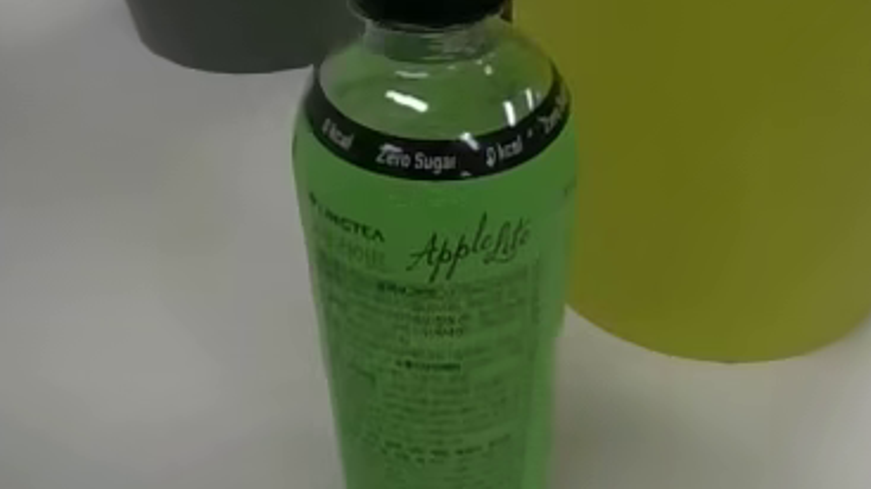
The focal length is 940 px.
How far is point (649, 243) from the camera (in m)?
0.326
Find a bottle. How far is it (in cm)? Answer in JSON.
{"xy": [437, 183], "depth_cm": 17.9}
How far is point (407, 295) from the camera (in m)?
0.198
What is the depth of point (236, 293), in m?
0.395
